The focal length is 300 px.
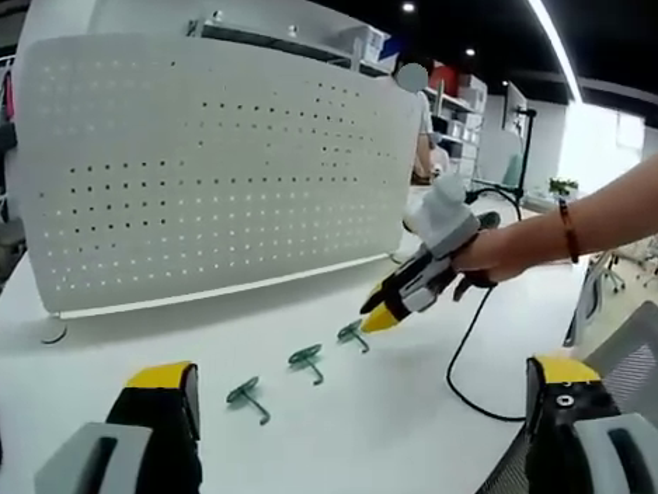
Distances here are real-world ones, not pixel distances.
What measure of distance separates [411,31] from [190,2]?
3.019m

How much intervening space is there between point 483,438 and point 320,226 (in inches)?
16.35

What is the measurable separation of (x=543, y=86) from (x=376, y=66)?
4099mm

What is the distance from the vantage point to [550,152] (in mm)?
4236

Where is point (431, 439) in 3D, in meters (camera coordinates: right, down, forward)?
(0.094, 0.192, 0.234)

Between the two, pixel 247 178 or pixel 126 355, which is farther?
pixel 247 178

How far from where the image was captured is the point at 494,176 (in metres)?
4.720

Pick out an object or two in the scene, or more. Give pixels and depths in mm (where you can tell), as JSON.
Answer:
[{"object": "black cable", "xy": [448, 375]}, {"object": "end hook", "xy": [352, 334], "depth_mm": 394}, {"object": "mesh chair", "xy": [630, 358]}, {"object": "upright white pegboard", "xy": [209, 184], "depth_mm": 379}]

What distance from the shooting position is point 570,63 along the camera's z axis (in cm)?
238.6

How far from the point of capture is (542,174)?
4.415 metres

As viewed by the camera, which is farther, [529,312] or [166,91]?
[529,312]

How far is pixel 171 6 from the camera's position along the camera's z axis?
169.2 centimetres

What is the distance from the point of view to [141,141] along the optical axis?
0.299m

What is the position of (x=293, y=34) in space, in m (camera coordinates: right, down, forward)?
(-0.338, -1.759, 2.008)

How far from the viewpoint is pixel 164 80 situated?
285 mm

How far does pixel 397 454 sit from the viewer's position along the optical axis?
0.220 meters

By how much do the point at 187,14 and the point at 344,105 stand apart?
2.632m

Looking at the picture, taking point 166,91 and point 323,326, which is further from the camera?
point 323,326
